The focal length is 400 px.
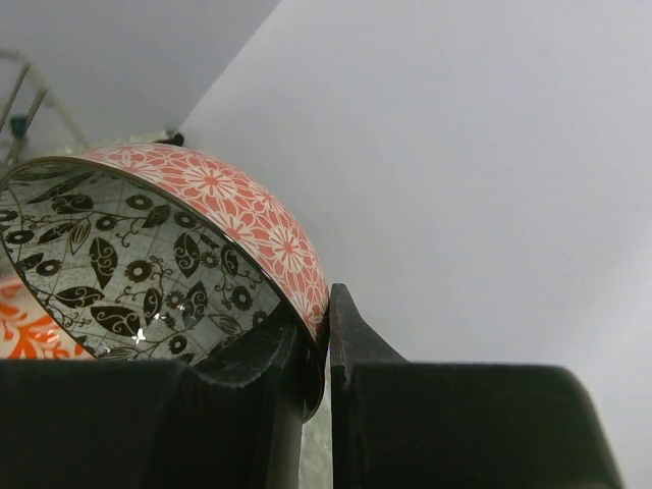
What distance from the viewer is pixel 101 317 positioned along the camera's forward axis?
15.7cm

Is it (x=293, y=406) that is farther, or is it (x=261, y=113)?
(x=261, y=113)

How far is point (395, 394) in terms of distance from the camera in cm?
3.2

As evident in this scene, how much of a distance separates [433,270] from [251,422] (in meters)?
0.545

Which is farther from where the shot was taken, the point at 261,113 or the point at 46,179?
the point at 261,113

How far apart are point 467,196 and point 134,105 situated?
454 mm

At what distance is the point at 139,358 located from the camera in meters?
0.161

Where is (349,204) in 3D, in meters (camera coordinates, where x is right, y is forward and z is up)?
(0.024, 0.591, 0.056)

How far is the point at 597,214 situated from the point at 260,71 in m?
0.478

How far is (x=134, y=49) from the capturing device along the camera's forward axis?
1.419ft

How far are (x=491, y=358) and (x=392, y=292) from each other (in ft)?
0.564

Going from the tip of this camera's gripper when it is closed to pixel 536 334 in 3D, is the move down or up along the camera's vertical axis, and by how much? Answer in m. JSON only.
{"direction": "down", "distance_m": 0.108}

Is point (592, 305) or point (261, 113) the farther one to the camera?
point (261, 113)

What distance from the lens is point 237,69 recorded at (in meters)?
0.587

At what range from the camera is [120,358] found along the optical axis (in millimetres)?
159

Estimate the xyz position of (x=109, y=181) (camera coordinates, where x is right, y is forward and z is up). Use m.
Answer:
(-0.078, 0.139, 0.021)

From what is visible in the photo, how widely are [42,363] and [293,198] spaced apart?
60.0 centimetres

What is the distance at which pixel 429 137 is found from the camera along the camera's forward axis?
0.509 metres

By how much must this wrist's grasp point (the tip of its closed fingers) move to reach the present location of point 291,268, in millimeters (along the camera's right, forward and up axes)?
(-6, -42, 11)

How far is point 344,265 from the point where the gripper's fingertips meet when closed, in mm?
486

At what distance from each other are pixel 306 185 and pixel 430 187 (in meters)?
0.188

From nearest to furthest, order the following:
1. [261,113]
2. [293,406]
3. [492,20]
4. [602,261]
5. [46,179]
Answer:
[293,406], [46,179], [492,20], [602,261], [261,113]

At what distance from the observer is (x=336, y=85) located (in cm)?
53.4

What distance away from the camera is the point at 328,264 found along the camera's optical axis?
25.46 inches

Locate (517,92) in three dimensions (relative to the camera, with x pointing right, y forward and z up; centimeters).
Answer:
(20.8, 45.0, 17.0)

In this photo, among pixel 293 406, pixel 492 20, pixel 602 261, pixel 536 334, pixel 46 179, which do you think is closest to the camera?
pixel 293 406

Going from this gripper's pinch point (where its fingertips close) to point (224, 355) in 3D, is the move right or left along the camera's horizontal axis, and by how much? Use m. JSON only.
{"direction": "left", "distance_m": 0.017}
